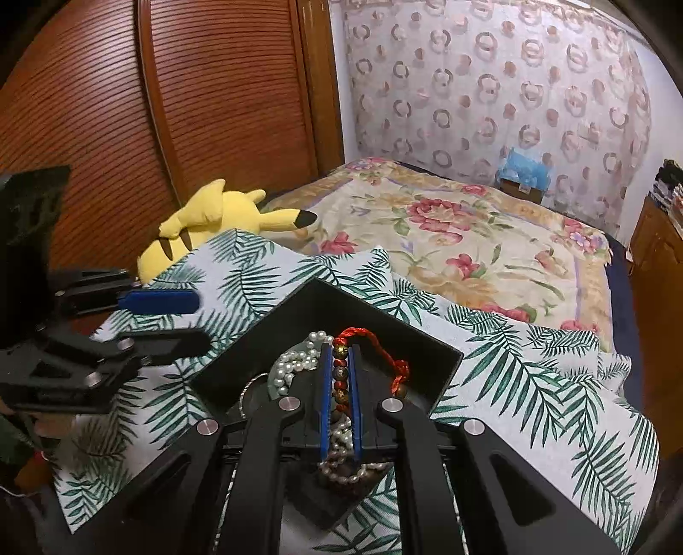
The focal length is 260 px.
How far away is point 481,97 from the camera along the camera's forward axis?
3.969 ft

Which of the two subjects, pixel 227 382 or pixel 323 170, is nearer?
pixel 227 382

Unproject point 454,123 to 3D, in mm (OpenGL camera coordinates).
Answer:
(802, 1154, -1455)

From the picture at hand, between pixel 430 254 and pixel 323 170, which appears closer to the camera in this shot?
pixel 430 254

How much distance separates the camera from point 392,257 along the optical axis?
0.74m

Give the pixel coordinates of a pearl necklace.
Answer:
(295, 365)

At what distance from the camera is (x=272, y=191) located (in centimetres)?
111.8

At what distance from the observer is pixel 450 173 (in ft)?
5.64

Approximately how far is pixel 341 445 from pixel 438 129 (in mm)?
2012

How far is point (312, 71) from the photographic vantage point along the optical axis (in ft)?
3.10

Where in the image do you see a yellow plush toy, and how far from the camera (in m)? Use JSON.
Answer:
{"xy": [214, 217], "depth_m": 0.602}

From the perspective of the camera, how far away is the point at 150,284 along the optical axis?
0.32 meters

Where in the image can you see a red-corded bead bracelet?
[340, 372]

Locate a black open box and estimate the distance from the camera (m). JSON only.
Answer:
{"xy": [325, 305], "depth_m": 0.208}

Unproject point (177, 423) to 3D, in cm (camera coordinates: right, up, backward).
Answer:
(-14.5, -12.0, -17.7)

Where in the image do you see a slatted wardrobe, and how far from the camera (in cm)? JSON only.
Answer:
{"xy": [171, 106], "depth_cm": 58.3}

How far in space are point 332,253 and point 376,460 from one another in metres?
0.71

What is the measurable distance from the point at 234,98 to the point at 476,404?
1.13 meters

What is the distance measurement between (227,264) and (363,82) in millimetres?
2070

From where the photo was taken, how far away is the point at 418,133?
5.492 feet

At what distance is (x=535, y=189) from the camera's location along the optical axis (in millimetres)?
1240

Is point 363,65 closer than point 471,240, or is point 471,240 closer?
point 471,240
